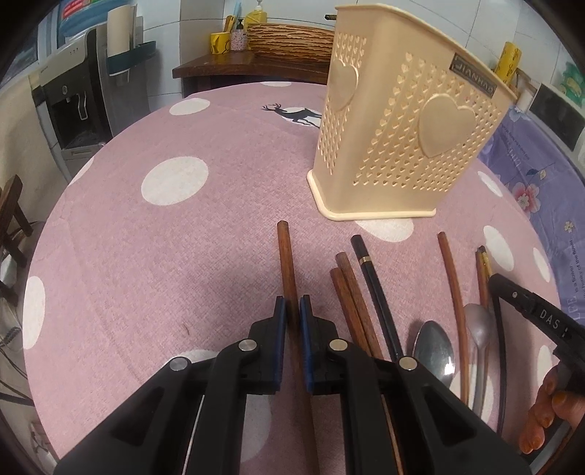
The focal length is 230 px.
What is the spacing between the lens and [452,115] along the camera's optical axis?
97 millimetres

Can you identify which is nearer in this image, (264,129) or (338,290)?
(338,290)

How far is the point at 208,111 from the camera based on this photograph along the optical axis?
0.272m

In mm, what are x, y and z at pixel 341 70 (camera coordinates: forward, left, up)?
(105, -30, 107)

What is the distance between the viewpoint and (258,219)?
16.7 centimetres

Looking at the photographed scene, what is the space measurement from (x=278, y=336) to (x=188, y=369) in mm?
38

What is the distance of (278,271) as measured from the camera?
0.474 feet

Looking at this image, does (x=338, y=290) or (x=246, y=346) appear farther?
(x=338, y=290)

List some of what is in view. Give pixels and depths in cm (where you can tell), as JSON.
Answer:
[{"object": "brown wooden chopstick", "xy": [285, 252], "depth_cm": 14.9}, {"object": "water dispenser", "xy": [73, 99]}, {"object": "cream perforated utensil holder", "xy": [410, 121], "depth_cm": 10.4}, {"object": "woven basket", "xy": [289, 37]}]

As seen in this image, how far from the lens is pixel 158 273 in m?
0.130

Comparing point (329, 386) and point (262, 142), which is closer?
point (329, 386)

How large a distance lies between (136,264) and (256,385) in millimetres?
125

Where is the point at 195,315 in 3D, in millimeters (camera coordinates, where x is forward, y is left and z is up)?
(120, 58, -42)

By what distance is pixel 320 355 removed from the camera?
0.239 ft

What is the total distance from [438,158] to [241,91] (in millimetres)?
360

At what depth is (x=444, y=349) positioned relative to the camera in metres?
0.107

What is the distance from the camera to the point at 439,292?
0.151 m

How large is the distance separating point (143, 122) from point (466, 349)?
46.6cm
